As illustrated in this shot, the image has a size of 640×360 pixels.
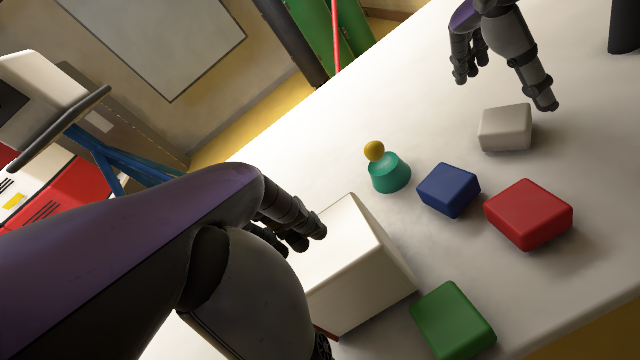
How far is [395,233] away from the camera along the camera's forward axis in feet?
2.03

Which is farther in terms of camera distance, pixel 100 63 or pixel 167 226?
pixel 100 63

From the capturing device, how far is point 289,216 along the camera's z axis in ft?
0.86

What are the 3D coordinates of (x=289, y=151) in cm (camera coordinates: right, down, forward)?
(-13.1, -12.3, 115.4)

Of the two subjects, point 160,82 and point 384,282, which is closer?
point 384,282

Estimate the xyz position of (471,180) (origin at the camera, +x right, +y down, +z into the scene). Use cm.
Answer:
(30.0, 0.1, 53.0)

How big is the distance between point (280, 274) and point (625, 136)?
2.219 ft

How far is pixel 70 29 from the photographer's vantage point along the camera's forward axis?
3.44 m

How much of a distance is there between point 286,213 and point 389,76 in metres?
0.98

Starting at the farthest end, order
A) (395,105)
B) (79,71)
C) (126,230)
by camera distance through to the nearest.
(79,71) > (395,105) > (126,230)

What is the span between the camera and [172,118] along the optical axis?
170.77 inches

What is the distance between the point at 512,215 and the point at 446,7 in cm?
111.7

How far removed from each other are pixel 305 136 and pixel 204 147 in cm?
392.2

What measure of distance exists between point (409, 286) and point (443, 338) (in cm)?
10.7

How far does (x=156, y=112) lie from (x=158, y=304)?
497.3 cm

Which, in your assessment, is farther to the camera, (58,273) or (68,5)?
(68,5)

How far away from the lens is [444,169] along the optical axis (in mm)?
578

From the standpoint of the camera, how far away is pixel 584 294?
38.5 cm

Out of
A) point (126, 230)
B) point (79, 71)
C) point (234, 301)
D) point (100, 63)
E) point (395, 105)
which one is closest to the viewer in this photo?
point (126, 230)

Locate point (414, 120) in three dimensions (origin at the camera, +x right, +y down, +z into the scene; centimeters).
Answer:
(29.1, -18.3, 82.6)

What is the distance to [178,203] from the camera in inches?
4.66

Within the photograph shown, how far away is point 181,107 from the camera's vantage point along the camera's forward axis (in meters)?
4.28

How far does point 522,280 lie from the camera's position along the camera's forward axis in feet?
1.42
